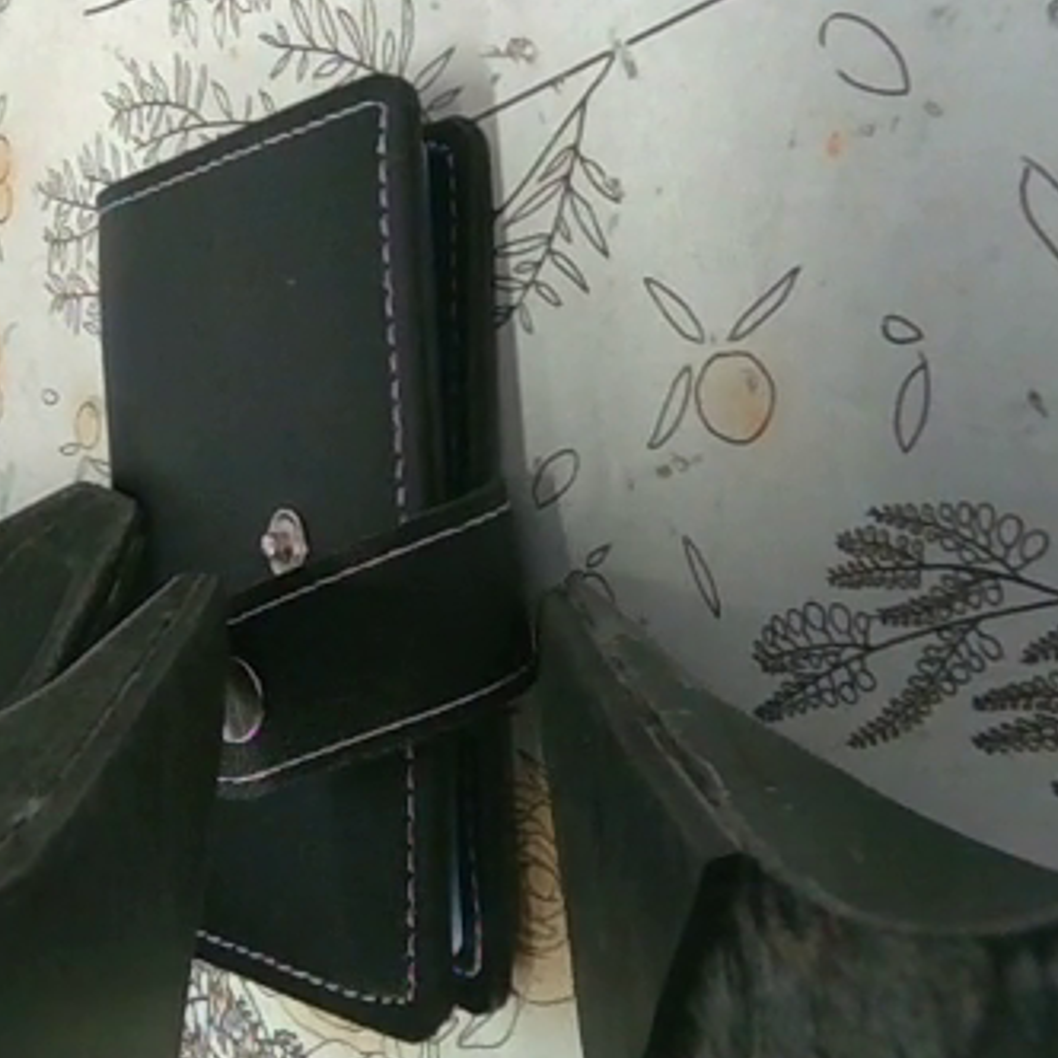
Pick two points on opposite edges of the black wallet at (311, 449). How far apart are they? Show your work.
Physical size ≈ 10.8 cm
Edges: (281, 112), (364, 1023)
Size in the image = sqrt((364 - 281)^2 + (1023 - 112)^2) = 915 px
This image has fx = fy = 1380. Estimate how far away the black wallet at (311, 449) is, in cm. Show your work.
Distance = focal length * physical size / size in the image = 1380 * 10.8 / 915 = 16.3 cm
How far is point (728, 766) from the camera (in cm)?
9.2
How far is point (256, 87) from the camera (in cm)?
19.2
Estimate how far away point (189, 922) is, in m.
0.12
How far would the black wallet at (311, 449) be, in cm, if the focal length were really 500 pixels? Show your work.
Distance = focal length * physical size / size in the image = 500 * 10.8 / 915 = 5.9 cm
